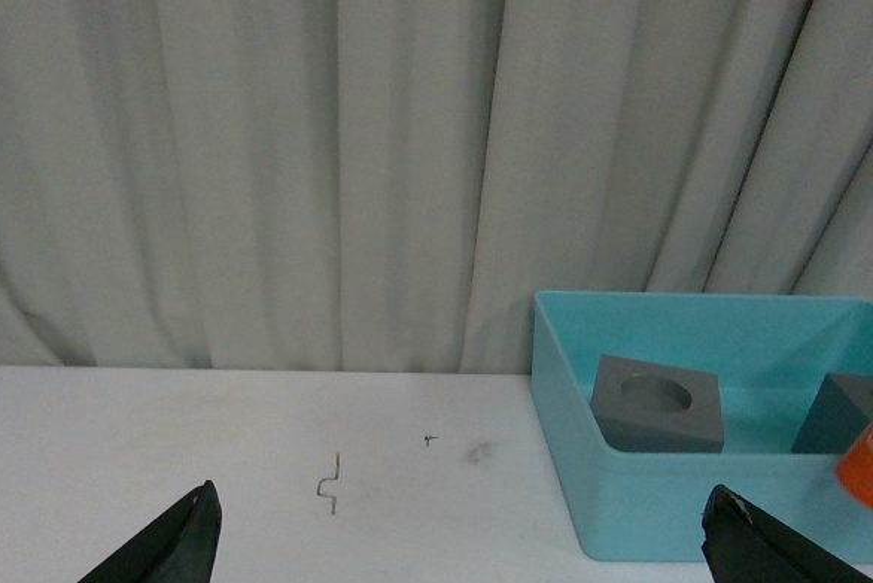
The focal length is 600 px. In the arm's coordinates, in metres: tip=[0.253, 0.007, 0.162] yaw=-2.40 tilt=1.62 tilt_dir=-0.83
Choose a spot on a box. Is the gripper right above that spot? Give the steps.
Box: pixel (635, 509)
Spot straight below the gripper: below the picture
Offset right in the picture ≈ 0.149 m
Offset up in the picture ≈ 0.210 m
Picture right, in the arm's axes = (cos(yaw), sin(yaw)) = (cos(-2.40), sin(-2.40)) = (-0.737, -0.675)
Picture up, in the arm's axes = (-sin(yaw), cos(yaw)) = (0.675, -0.737)
Move = offset right × picture right + offset up × picture up = 0.149 × (-0.737, -0.675) + 0.210 × (0.675, -0.737) = (0.032, -0.255) m
Target = tip + move = (0.253, 0.007) + (0.032, -0.255) = (0.285, -0.248) m
Length of the move = √(0.032² + (-0.255)²) = 0.257 m
Lined up (within 0.02 m)? 0.257 ≥ 0.02, so no
